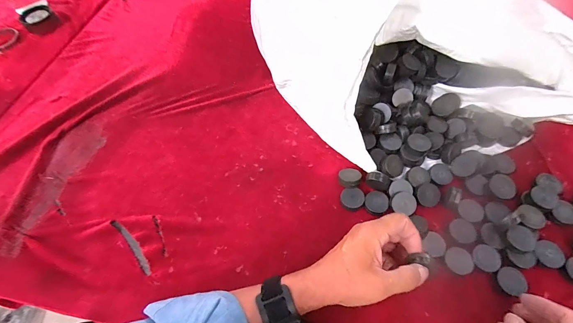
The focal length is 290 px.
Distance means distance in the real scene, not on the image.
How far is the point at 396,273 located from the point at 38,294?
0.432m

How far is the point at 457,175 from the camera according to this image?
405 mm

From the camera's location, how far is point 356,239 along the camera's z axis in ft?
0.968

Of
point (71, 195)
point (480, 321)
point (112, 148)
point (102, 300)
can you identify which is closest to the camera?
point (480, 321)

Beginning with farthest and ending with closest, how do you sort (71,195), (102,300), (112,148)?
(112,148) → (71,195) → (102,300)

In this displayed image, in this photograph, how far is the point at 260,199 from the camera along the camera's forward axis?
1.352 feet

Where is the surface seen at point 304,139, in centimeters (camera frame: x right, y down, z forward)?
(3.0, -3.6, 46.9)

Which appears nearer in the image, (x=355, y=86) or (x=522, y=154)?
(x=355, y=86)

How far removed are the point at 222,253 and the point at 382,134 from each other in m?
0.286

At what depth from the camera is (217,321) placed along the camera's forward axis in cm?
28.2

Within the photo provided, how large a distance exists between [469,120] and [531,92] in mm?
85

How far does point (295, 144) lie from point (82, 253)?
0.333 m

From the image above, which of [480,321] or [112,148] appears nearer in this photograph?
[480,321]

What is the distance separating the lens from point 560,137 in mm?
463

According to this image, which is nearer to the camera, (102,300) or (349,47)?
(102,300)

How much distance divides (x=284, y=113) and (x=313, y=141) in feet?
0.252

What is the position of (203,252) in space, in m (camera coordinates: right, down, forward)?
(-0.109, 0.120, 0.378)

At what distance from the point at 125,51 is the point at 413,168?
60.8 centimetres

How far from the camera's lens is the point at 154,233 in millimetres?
396

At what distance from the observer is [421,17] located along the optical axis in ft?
1.349

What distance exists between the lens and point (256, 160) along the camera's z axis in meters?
0.451

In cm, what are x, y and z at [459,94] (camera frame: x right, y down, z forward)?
(28.2, -10.8, 46.2)

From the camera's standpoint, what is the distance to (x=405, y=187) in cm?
39.6
